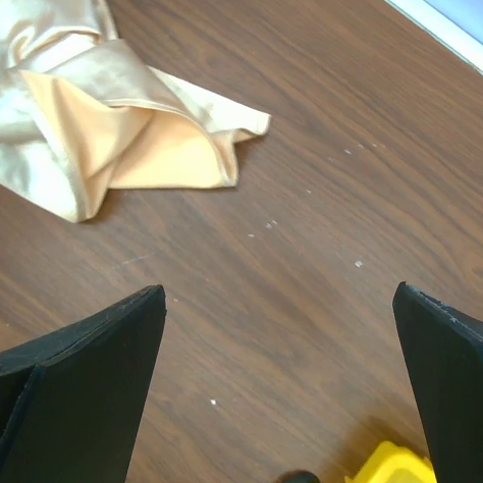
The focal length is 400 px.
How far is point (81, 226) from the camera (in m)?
0.405
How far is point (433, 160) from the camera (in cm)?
39.3
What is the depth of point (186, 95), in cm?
40.6
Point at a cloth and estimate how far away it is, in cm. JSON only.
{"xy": [60, 115], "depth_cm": 34.1}
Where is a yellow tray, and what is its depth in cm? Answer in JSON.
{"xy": [392, 463], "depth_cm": 31.9}
